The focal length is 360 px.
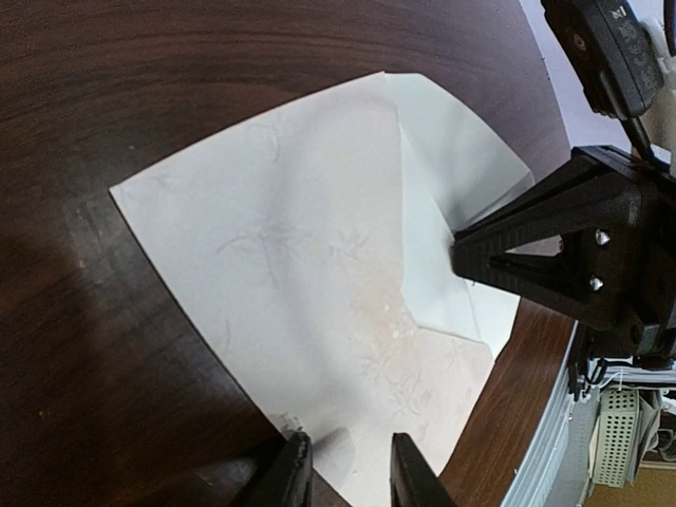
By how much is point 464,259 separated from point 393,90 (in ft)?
0.255

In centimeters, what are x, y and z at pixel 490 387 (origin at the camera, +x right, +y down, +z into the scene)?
(8.2, 7.0, 18.5)

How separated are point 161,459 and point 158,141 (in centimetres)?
7.6

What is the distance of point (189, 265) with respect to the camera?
78 mm

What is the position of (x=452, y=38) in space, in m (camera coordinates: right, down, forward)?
(0.067, -0.143, 0.188)

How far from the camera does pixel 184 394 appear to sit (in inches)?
2.93

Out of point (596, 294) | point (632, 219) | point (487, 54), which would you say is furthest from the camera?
point (487, 54)

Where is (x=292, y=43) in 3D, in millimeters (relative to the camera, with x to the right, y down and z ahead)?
(-18, -73, 102)

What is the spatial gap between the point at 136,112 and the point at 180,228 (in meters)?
0.031

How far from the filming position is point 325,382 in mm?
103

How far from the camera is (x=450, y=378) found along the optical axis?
0.490ft

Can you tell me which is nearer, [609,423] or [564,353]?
[564,353]

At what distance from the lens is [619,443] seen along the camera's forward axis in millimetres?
525

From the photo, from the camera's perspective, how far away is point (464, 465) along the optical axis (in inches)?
6.44

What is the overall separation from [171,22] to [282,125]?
0.149 feet

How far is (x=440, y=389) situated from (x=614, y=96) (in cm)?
13.9

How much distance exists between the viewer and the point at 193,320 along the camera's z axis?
7.8 centimetres

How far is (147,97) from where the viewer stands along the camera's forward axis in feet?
0.233

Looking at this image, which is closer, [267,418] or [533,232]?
[267,418]

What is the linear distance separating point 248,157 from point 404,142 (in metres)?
0.070

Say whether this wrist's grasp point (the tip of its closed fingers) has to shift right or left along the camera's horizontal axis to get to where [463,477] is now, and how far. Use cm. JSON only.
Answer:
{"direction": "right", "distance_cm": 6.2}

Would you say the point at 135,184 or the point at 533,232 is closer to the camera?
the point at 135,184

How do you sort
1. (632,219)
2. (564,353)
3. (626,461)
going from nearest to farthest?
(632,219)
(564,353)
(626,461)

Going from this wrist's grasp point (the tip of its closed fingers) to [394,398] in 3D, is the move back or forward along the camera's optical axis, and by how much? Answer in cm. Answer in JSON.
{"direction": "forward", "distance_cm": 3.0}

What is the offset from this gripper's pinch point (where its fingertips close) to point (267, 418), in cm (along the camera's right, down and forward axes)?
(-2.3, -1.1, -0.4)

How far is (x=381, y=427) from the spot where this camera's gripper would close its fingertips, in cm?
2.8

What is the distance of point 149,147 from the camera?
0.072 metres
